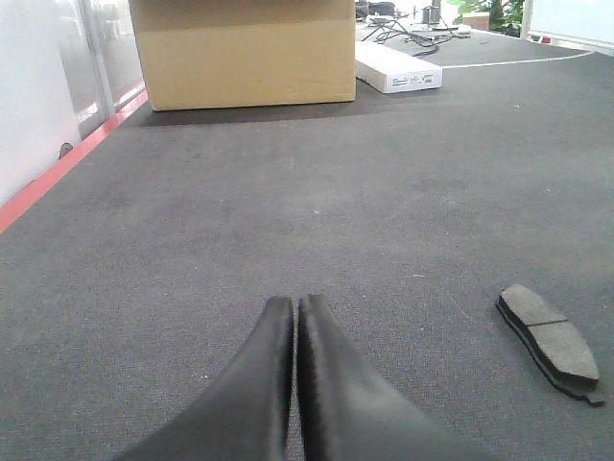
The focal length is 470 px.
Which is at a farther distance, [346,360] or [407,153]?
[407,153]

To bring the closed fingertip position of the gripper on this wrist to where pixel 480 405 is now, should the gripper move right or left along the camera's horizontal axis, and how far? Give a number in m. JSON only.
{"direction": "right", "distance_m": 0.115}

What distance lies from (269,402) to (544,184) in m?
0.597

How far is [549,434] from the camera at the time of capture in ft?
0.912

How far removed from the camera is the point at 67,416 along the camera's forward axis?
0.311 m

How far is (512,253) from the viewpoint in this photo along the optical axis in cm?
45.0

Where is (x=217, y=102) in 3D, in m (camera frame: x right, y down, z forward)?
(-0.169, -0.235, 1.028)

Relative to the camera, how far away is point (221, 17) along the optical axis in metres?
0.948

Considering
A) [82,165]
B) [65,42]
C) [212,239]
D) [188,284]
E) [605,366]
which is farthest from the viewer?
[65,42]

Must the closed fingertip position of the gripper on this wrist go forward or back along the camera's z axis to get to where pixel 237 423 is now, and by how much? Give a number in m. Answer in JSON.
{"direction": "back", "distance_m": 0.054}

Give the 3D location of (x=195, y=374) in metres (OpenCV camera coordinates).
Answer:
(-0.071, 0.115, 0.336)

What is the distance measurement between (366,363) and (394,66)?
1122mm

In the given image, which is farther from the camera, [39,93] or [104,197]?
[39,93]

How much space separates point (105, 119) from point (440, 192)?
2.628 ft

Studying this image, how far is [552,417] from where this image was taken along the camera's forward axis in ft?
0.945

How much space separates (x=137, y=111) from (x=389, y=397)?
3.617 feet

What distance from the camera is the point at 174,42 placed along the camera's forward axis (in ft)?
3.178

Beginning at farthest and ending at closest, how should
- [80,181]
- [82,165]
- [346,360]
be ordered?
[82,165], [80,181], [346,360]

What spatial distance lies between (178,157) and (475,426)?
600 millimetres

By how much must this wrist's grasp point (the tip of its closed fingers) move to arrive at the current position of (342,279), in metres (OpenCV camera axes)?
(0.043, 0.033, 0.307)

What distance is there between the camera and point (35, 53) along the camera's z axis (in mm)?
826

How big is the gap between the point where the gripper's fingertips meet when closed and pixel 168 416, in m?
0.225

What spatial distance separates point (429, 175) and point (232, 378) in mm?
588

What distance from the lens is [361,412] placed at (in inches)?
2.73

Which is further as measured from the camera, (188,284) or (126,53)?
(126,53)

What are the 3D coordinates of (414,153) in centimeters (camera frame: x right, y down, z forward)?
(17.9, -8.6, 70.9)

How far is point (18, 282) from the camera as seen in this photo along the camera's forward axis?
0.457 meters
